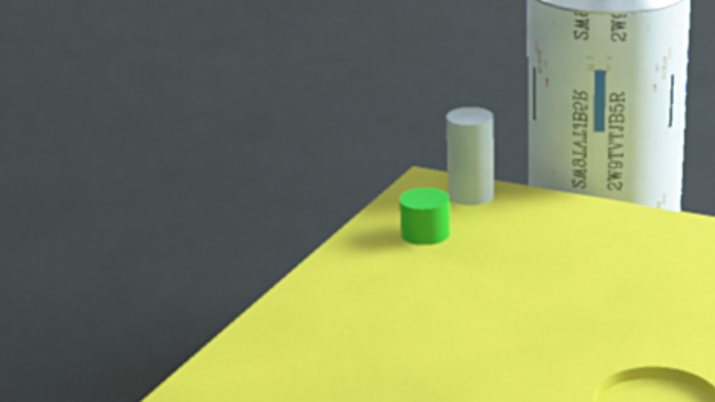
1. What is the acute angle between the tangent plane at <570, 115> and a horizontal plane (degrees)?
90
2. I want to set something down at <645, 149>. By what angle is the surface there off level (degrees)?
90
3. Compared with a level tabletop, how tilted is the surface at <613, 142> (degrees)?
90
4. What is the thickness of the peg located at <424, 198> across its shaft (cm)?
1.6
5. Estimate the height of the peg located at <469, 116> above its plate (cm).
2.8
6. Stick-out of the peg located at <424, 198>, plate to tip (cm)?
1.3
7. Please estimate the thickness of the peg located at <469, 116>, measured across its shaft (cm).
1.5
